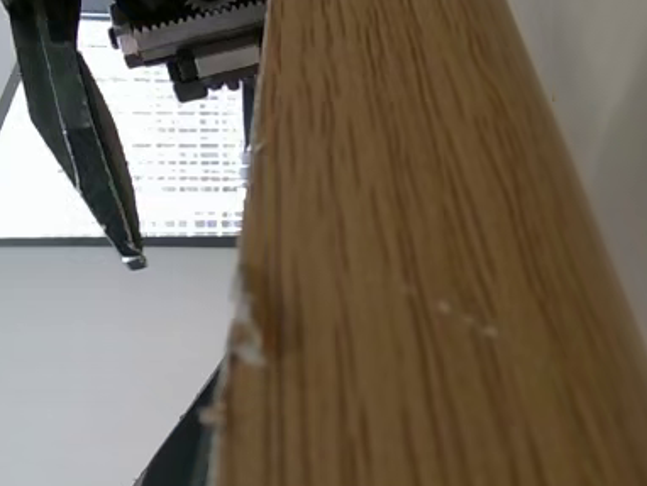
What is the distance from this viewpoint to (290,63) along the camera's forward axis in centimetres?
8.1

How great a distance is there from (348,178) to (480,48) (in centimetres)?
2.8

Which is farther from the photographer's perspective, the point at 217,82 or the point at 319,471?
the point at 217,82

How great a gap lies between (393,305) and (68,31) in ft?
0.427

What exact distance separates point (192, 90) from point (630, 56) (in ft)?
0.371

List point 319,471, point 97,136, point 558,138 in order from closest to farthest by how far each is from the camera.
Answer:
1. point 319,471
2. point 558,138
3. point 97,136

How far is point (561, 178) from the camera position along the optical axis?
7.1cm

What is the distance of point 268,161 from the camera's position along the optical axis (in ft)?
0.231

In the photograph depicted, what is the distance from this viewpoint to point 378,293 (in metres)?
0.062

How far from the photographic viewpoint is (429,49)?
0.272ft

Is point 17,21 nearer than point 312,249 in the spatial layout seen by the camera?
No

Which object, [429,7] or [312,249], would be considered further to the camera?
[429,7]

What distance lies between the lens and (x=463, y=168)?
71 millimetres

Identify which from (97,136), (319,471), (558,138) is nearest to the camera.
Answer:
(319,471)

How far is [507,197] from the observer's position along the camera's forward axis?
0.069 meters

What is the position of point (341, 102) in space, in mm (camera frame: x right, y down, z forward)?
(2, -16, 77)

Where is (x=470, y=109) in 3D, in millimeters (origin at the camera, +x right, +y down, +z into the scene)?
(17, -15, 77)

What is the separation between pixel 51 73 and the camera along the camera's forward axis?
0.503ft

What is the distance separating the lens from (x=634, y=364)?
61 millimetres

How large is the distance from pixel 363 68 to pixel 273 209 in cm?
2.4

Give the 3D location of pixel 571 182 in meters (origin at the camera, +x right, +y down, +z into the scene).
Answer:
(0.027, -0.006, 0.072)

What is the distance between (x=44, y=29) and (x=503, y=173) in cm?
12.6
